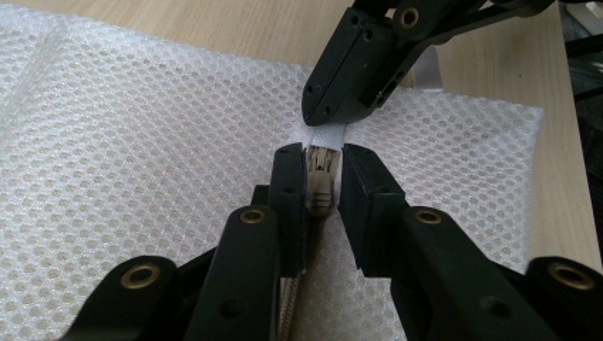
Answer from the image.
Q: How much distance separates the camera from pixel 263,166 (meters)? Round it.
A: The camera is 0.12 m from pixel 263,166.
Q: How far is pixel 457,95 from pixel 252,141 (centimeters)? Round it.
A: Looks like 8 cm.
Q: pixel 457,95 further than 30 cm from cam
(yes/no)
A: No.
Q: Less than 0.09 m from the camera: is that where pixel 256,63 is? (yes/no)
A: No.
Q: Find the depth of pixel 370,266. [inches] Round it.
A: I'd say 3 in.
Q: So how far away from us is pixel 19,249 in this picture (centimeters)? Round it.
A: I'd say 9 cm.
